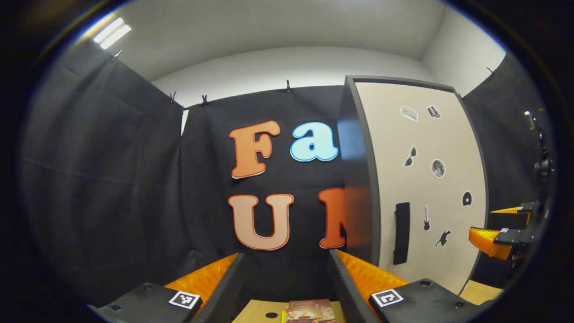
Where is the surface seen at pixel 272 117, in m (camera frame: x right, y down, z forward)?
(-0.082, -0.292, 1.001)

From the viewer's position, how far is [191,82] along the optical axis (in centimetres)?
166.7

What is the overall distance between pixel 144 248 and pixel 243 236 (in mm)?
485

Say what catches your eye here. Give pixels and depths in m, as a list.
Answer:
- cabinet (426, 193): 0.298 m

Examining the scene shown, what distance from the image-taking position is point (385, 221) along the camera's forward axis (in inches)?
12.23

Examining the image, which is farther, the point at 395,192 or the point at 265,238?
the point at 265,238

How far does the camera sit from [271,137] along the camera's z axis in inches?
37.10

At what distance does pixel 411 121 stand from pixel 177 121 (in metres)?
1.175

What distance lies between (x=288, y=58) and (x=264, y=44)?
460 millimetres

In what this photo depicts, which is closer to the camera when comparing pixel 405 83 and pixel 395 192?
pixel 395 192

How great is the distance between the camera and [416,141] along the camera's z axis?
1.092 ft

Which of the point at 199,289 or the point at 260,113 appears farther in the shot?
the point at 260,113

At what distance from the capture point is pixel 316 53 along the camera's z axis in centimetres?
169.2

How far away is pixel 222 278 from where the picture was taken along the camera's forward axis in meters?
0.089

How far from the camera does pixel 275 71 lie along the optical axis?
1.616 meters

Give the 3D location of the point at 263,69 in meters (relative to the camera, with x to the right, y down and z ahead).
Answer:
(-0.246, -1.113, 1.642)

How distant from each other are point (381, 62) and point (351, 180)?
200.8 cm

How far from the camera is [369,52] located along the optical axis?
5.442 feet
